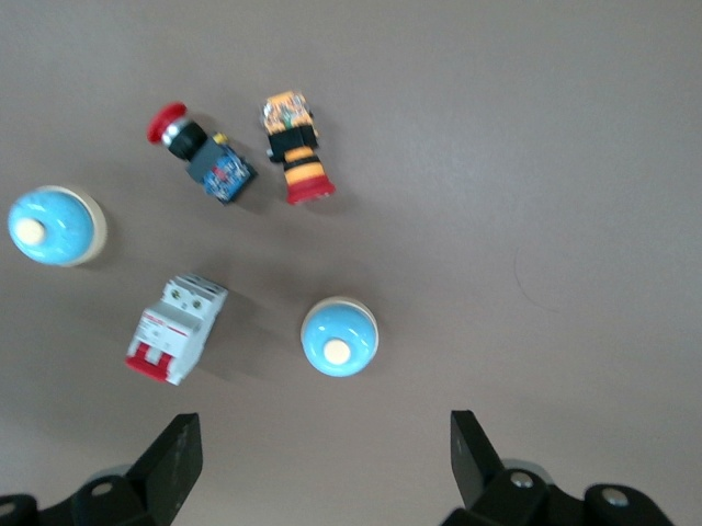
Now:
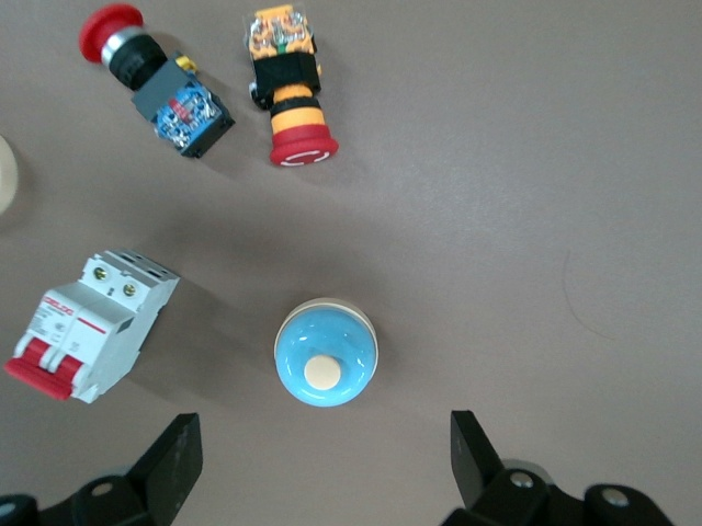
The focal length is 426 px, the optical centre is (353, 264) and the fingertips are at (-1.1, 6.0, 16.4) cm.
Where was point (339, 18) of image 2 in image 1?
[328, 89]
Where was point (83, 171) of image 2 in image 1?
[153, 219]
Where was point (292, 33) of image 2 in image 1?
[294, 111]
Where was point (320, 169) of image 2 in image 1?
[324, 202]
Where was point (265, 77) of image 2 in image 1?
[278, 145]
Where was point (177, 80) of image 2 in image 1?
[215, 152]
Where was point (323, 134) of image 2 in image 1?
[323, 181]
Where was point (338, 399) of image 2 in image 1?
[350, 370]
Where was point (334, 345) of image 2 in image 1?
[344, 331]
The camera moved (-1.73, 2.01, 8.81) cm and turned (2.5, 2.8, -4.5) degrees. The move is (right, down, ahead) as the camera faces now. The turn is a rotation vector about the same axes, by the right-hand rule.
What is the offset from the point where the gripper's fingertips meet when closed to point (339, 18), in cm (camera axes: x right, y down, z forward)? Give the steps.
In image 1: (328, 89)
Lens distortion: small
Corrected for the turn = (328, 89) rotated by (-2.5, -2.8, 4.5) degrees = (321, 108)
Disparity in y = 108 − 18 = 90 px
Pixels from centre = 108 − 264 = -156 px
Depth = (focal length × move down − pixels from centre × move ahead) ÷ disparity = (426 × 2.01 − (-156) × 8.81) ÷ 90 = (856.26 − (-1374.36)) ÷ 90 = 2230.62 ÷ 90 = 24.8 cm
Right of the camera ≈ -0.8 cm
Down from the camera ≈ -14.5 cm
Offset = (right, down, depth) − fingertips = (-0.8, -14.5, 24.8) − (-1.1, 6.0, 16.4) = (0.3, -20.5, 8.4) cm
Is that point where the fingertips would close? no
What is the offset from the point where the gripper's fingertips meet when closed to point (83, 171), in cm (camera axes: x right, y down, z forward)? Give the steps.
In image 1: (153, 219)
Lens distortion: small
Corrected for the turn = (153, 219) rotated by (-2.5, -2.8, 4.5) degrees = (132, 220)
Disparity in x = 132 − 83 = 49 px
Pixels from centre = 132 − 353 = -221 px
Depth = (focal length × move right − pixels from centre × move ahead) ÷ disparity = (426 × (-1.73) − (-221) × 8.81) ÷ 49 = (-736.98 − (-1947.01)) ÷ 49 = 1210.03 ÷ 49 = 24.7 cm
Right of the camera ≈ -15.8 cm
Down from the camera ≈ -5.5 cm
Offset = (right, down, depth) − fingertips = (-15.8, -5.5, 24.7) − (-1.1, 6.0, 16.4) = (-14.7, -11.5, 8.3) cm
Is that point where the fingertips would close? no
